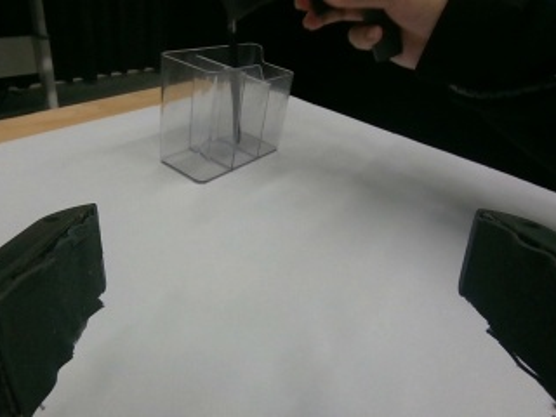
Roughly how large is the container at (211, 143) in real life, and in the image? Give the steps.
Physical size ≈ 12.6 cm
Opposite edges: (226, 46), (226, 172)
Size in the image = 172 - 46 = 126 px
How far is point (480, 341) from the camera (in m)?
0.239
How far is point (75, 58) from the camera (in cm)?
219.4
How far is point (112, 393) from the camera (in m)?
0.180
